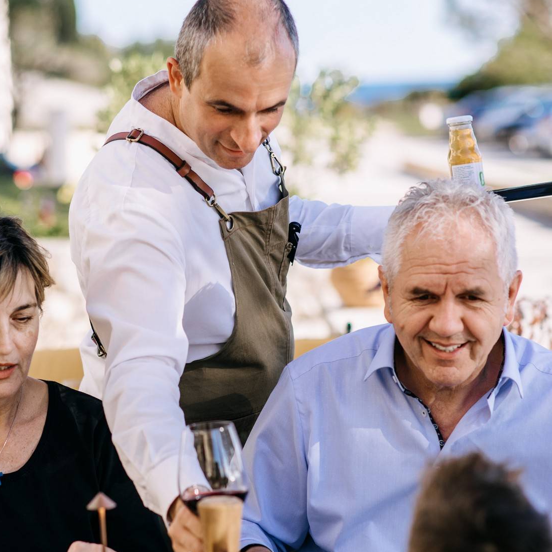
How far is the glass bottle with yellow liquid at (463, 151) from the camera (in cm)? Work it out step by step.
Edge pixels: (460, 115), (468, 184)
True size ≈ 10.4 cm
Apparent size = √((468 - 460)² + (184 - 115)²) = 69 px
Focal length ≈ 2090 px
Depth = focal length · true size / apparent size = 2090 · 10.4 / 69 = 315.0 cm
